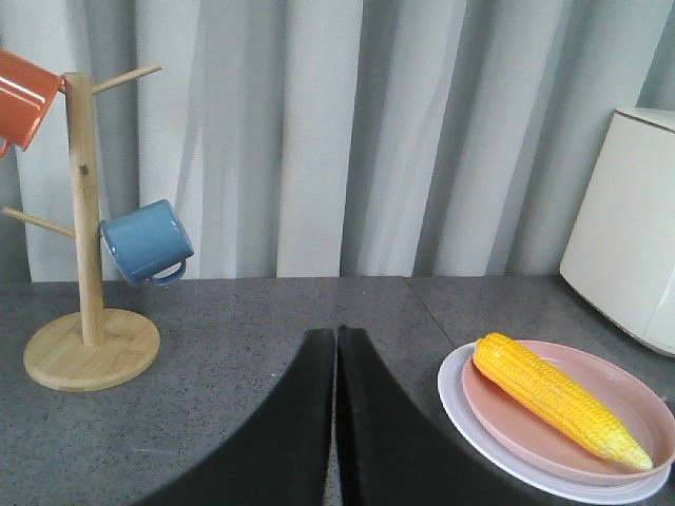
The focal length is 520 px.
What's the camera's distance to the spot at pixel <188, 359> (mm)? 569
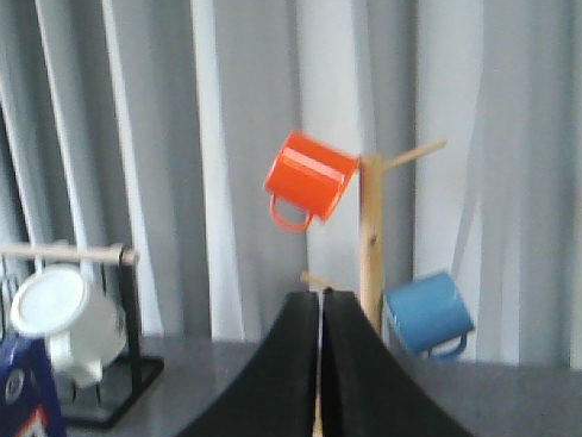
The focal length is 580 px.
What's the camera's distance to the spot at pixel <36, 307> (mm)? 557
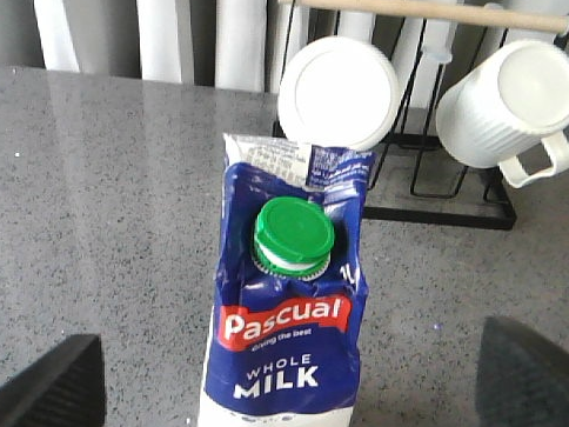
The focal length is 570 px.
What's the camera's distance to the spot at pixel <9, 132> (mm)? 560
